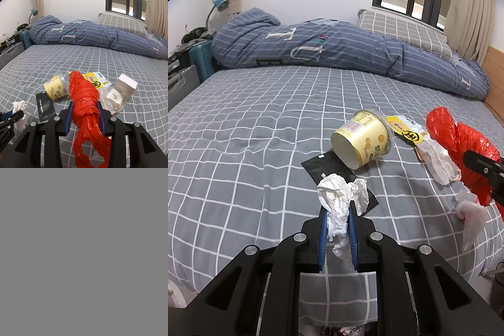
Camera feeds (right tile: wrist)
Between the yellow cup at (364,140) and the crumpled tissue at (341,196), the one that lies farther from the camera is the yellow cup.
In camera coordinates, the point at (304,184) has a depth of 9 inches.
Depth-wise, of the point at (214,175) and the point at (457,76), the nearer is the point at (214,175).
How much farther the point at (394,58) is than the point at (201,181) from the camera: 16 inches.
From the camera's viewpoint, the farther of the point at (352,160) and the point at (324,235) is the point at (352,160).
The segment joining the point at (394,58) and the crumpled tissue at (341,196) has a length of 31 inches.
